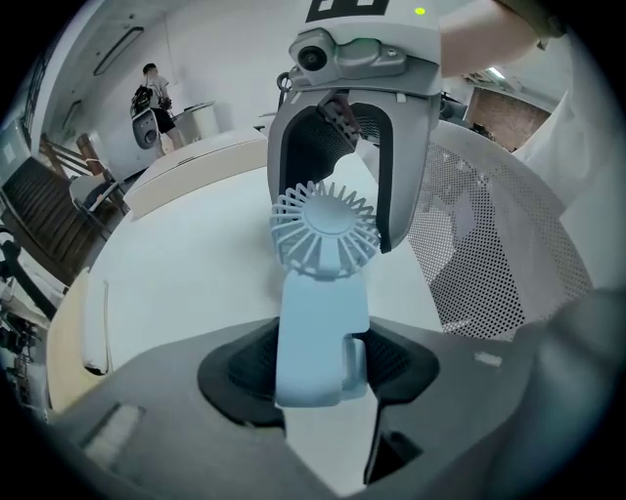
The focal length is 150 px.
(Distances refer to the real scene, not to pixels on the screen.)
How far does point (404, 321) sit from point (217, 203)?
0.979 feet

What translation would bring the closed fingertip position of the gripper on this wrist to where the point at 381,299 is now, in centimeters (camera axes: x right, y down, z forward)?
(5.5, -0.2, 1.7)

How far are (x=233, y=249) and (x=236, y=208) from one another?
3.17 inches

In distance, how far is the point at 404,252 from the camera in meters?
0.158

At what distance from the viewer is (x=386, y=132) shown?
68 mm

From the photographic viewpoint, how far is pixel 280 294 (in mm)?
130

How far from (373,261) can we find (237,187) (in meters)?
0.258

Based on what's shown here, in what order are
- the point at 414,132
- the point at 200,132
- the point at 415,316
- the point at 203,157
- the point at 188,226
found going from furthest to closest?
the point at 200,132 > the point at 203,157 > the point at 188,226 > the point at 415,316 > the point at 414,132

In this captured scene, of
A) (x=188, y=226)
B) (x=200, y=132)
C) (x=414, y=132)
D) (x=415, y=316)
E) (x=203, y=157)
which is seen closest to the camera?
(x=414, y=132)

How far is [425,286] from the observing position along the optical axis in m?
0.132

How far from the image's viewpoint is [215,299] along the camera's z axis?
0.401 ft

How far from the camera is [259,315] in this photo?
116mm

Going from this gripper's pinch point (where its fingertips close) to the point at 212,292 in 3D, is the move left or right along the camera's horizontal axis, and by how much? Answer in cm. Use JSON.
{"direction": "left", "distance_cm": 11.1}

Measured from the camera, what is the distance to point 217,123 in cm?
146.3

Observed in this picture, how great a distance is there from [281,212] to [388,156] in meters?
0.073

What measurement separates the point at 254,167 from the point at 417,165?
306mm

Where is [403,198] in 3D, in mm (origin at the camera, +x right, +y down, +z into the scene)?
(49, -26, 74)

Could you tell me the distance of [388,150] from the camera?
7.0 centimetres

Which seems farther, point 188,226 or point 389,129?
point 188,226

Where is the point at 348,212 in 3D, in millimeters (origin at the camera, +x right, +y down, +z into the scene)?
(21, -21, 91)

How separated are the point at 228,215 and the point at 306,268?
0.170 meters

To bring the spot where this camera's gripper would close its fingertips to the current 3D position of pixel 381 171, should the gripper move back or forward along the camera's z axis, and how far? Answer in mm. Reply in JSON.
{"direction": "back", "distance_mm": 34}

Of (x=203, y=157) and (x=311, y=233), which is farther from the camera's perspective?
(x=203, y=157)

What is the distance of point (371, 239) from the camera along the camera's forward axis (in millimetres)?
88

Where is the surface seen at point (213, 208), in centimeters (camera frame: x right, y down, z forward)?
(-16.4, -5.9, 20.6)

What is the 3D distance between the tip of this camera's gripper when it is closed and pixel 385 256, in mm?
94

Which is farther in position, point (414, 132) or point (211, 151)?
point (211, 151)
